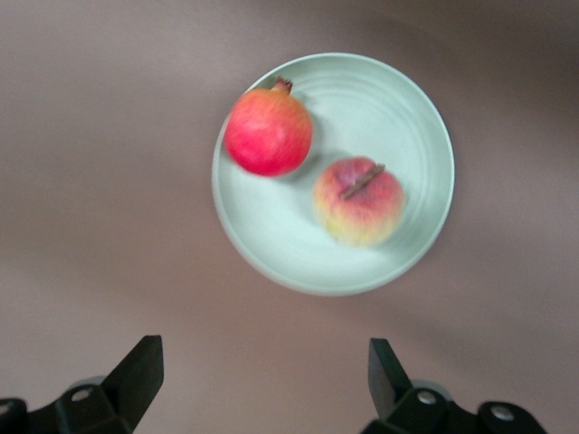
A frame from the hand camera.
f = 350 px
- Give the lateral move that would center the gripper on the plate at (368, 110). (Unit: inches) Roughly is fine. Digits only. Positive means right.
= +3
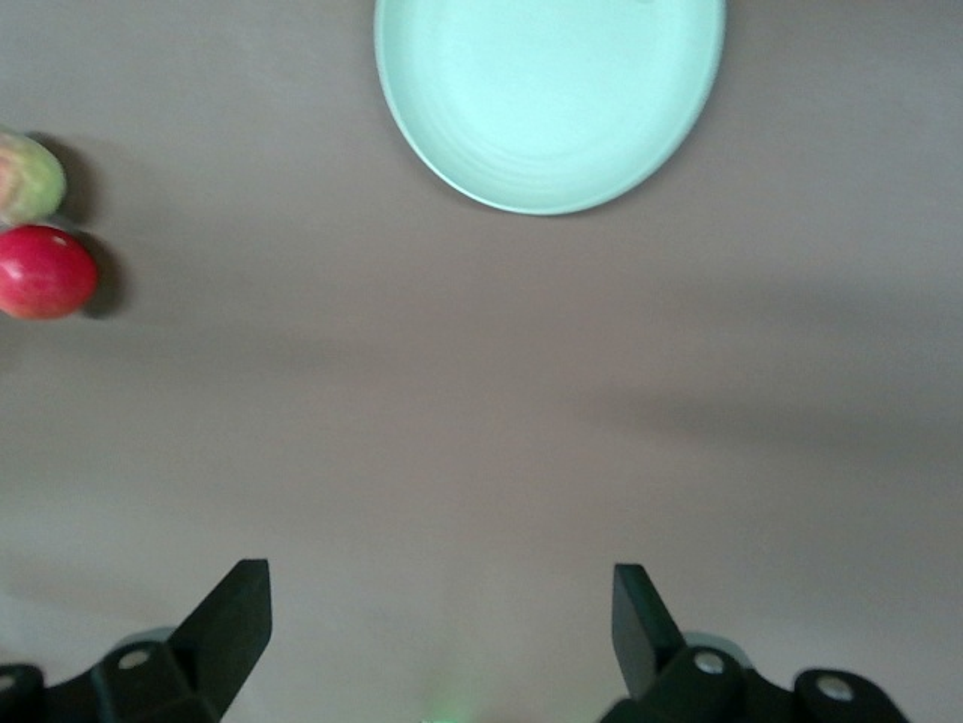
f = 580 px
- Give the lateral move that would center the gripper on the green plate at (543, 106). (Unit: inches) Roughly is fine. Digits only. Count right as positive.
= +2
